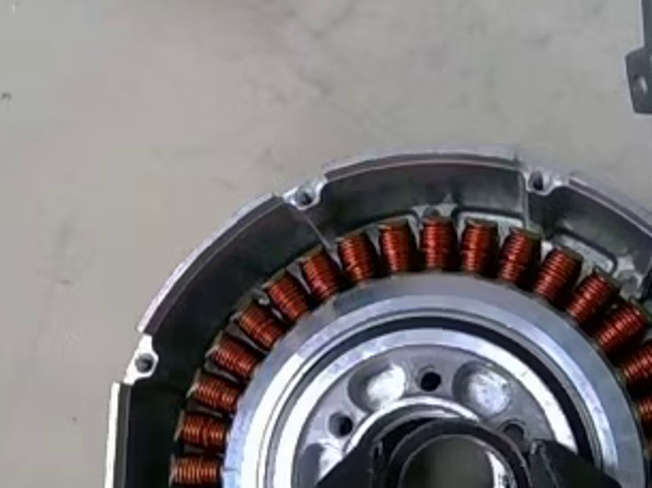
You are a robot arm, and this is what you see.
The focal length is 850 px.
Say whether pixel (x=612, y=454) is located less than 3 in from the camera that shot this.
no
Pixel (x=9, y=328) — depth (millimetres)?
Close to 149 mm.
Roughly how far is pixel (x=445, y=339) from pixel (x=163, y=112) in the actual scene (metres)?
The distance is about 0.072 m.
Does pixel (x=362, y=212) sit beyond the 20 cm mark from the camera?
no
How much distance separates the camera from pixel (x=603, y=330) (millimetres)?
Pixel (x=603, y=330) sits about 113 mm away.
